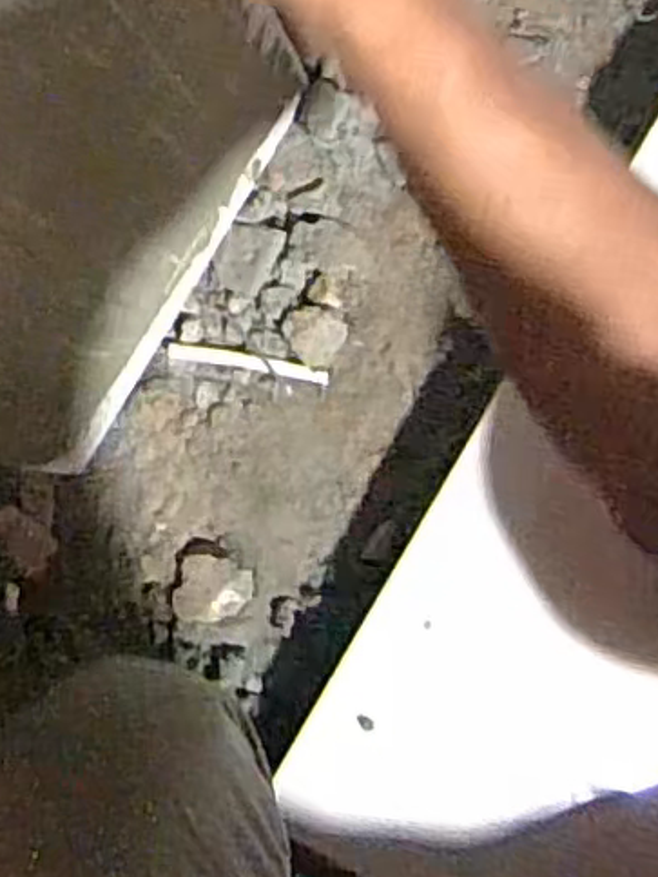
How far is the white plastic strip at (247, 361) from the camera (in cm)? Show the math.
Endpoints: (166, 350), (329, 376)
Actual size ~ 11.1 cm
Size in the image = sqrt((329 - 166)**2 + (376 - 350)**2) = 165 px
Focal length ~ 1040 px
Depth = focal length * actual size / size in the image = 1040 * 11.1 / 165 = 70.0 cm
